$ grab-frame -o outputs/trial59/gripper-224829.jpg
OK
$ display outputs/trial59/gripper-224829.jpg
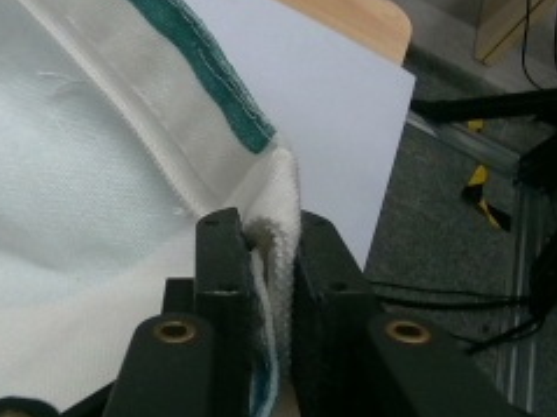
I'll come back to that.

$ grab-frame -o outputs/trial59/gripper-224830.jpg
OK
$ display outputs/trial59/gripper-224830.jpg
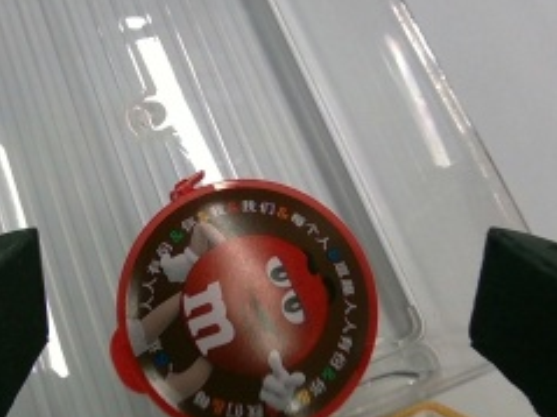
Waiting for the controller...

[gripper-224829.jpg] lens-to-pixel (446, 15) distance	152 cm.
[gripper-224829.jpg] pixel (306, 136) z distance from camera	29 cm.
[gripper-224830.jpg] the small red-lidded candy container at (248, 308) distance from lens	12 cm.
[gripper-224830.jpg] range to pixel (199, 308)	12 cm.
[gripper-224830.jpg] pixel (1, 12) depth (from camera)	22 cm.
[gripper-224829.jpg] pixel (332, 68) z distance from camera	32 cm.
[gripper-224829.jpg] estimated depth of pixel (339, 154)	29 cm.
